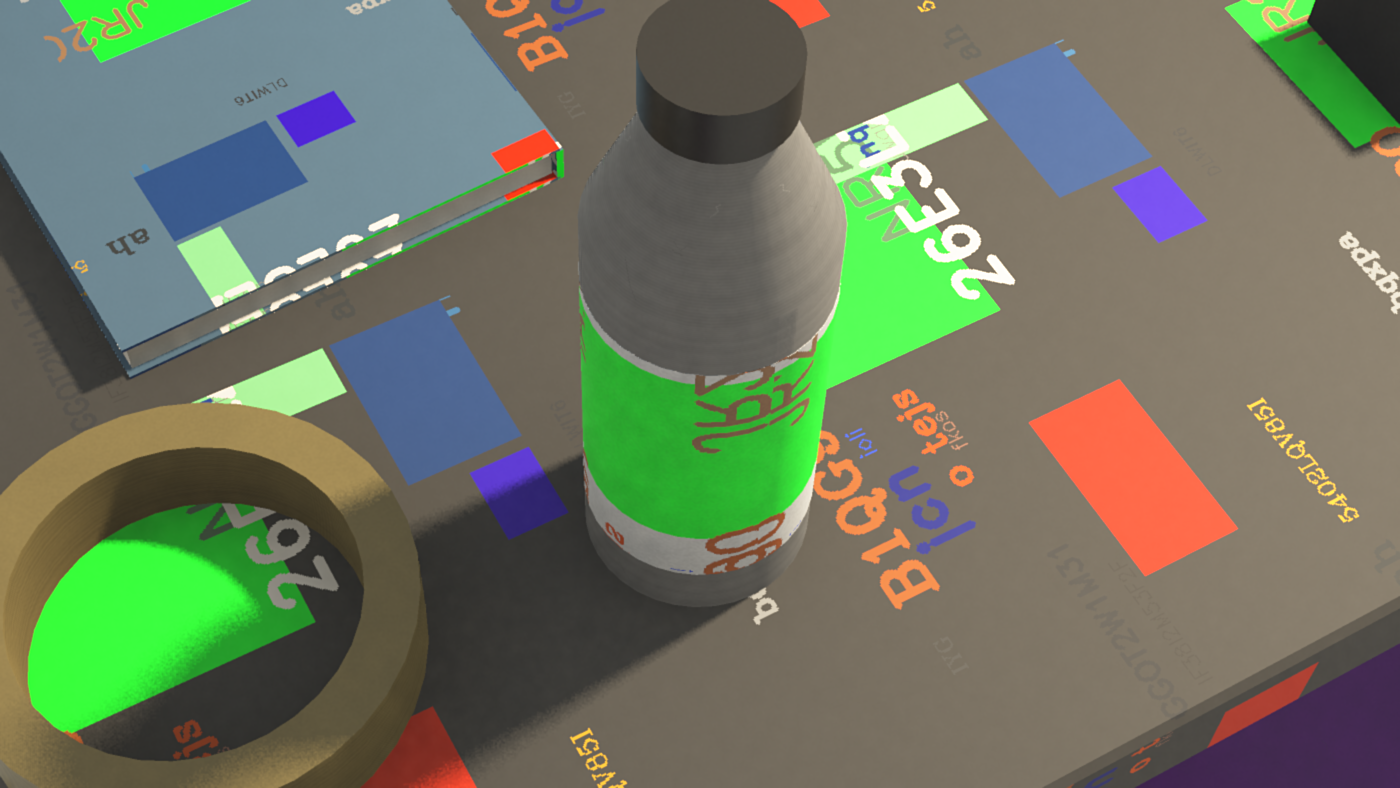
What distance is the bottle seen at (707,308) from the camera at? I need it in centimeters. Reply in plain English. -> It's roughly 41.0 cm from the lens.
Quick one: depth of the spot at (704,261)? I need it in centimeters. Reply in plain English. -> Around 40.4 cm.
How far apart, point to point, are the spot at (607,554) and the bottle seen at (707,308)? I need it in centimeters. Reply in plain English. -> It's about 10.8 cm.
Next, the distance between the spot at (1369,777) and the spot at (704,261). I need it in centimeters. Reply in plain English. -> About 103.2 cm, straight-line.
